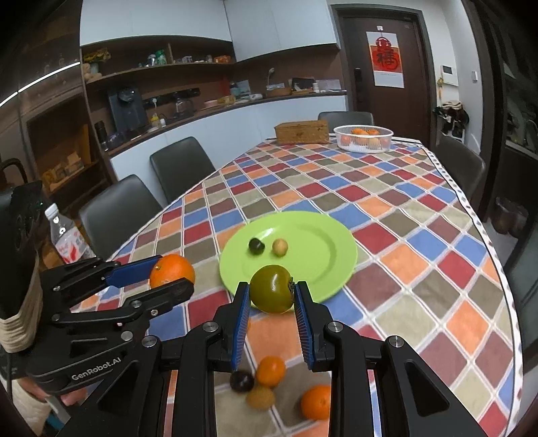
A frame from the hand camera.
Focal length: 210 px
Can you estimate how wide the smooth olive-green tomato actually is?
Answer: 2.3 centimeters.
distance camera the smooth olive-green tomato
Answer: 11.2 centimeters.
